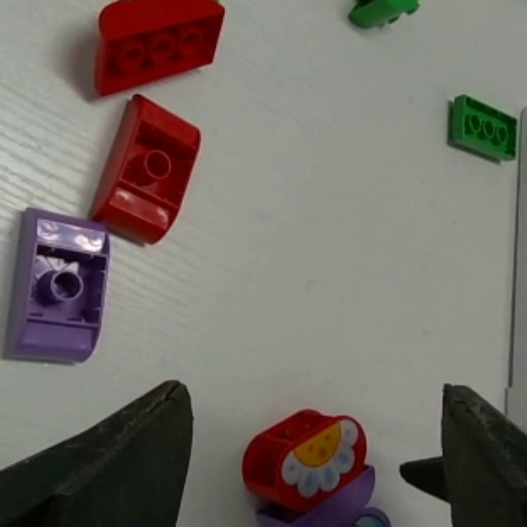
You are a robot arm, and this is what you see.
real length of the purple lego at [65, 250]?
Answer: I'd say 2.4 inches.
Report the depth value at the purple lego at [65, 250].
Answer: Looks like 10.7 inches.
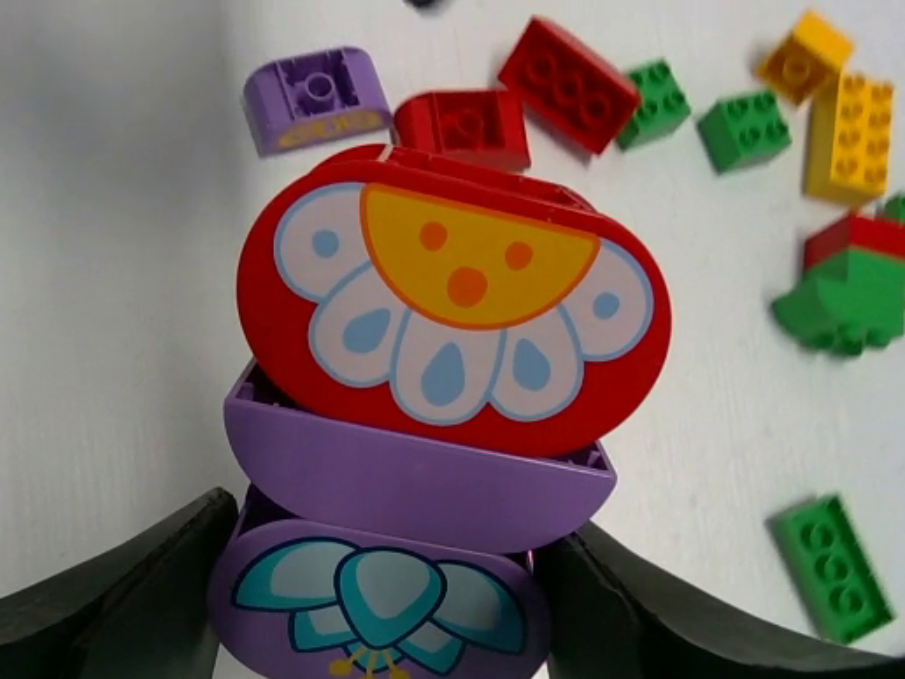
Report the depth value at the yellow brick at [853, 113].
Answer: Looks like 13.6 inches.
